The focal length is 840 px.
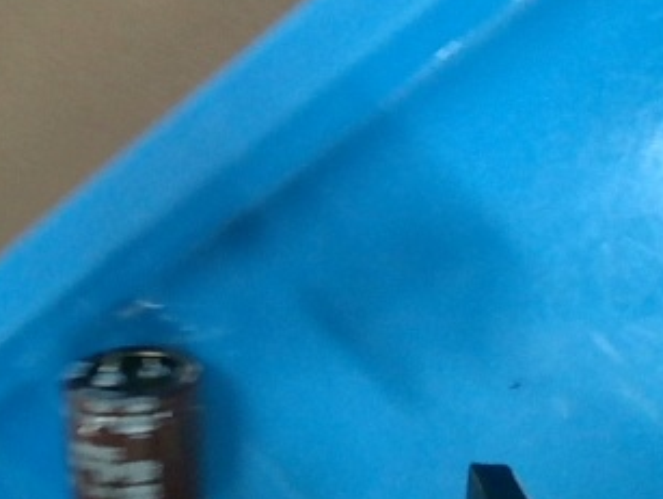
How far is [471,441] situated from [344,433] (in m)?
0.028

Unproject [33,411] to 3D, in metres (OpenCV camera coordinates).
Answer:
(-0.073, 0.039, 0.202)

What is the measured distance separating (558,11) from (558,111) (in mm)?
19

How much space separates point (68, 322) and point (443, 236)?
0.273ft

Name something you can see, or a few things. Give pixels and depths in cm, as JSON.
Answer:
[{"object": "electrolytic capacitor", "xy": [132, 467], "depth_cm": 16.9}]

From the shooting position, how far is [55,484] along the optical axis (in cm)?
20.7

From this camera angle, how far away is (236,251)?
0.184 m

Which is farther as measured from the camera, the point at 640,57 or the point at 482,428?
the point at 482,428

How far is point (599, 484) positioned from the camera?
18.7 cm

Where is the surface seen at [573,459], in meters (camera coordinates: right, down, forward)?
(0.051, 0.045, 0.186)

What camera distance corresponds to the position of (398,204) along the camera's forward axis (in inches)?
6.91

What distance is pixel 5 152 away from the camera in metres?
0.189

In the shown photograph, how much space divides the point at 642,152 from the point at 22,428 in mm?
155

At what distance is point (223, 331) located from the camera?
0.622ft

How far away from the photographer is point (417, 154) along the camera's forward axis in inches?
6.77

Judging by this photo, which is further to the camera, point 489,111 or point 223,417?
point 223,417

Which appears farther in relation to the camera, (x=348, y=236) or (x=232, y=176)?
(x=348, y=236)

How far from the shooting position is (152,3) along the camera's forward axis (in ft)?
0.571
